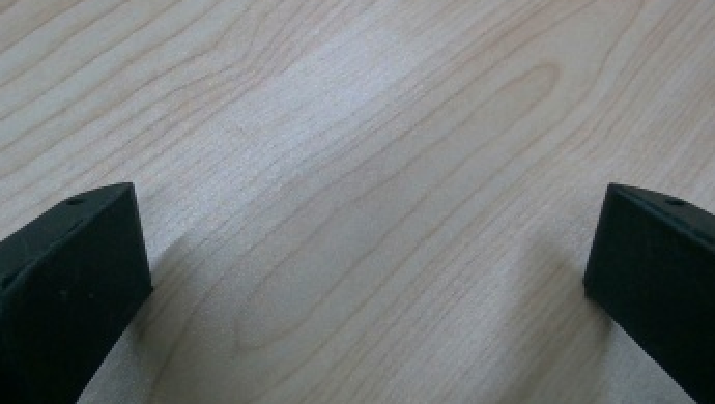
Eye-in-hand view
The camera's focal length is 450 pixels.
**Question:** How far from the camera would you say the surface at <606, 79> is?
**Answer:** It's roughly 0.120 m from the lens.

**Question:** Let me know whether the surface at <701, 11> is farther from the camera than 0.08 m.
**Answer:** yes

**Question:** How far from the camera would you say the surface at <552, 175> is?
**Answer:** 0.108 m, roughly.

**Question:** I want to know how far the surface at <701, 11> is from the surface at <606, 79>.
**Answer:** About 0.040 m, straight-line.

**Question:** Give an estimate of the distance between the surface at <208, 131> and the surface at <168, 172>.
**Answer:** Somewhere around 0.014 m.

**Question:** What's the depth to the surface at <141, 139>?
**Answer:** It's 0.106 m away.

**Question:** How far do you reckon the surface at <689, 77> is from the surface at <141, 139>?
**Answer:** Best guess: 0.140 m.

